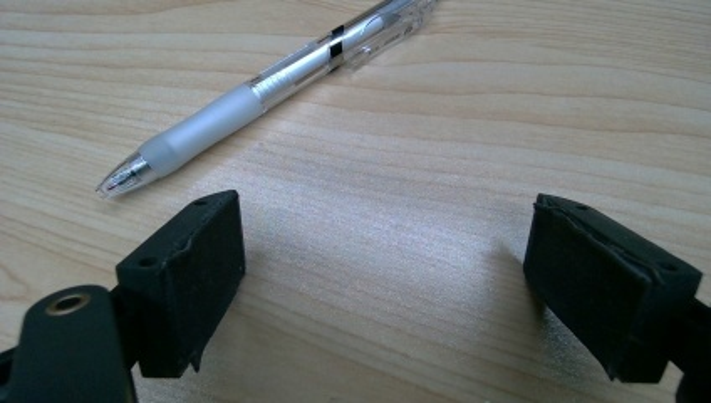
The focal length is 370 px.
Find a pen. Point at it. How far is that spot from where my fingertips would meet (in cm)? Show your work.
Where the fingertips would meet: at (383, 222), depth ≈ 11.2 cm
Pen: at (259, 83), depth ≈ 11.9 cm
Forward = object depth - fingertip depth = 11.9 - 11.2 = 0.7 cm
Right of the fingertips ≈ -4.0 cm
Down from the fingertips ≈ -4.5 cm
Distance = √(forward² + right² + down²) = √(0.7² + (-4.0)² + (-4.5)²) = 6.1 cm
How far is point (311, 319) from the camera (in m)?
0.095
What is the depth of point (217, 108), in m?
0.115
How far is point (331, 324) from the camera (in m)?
0.094
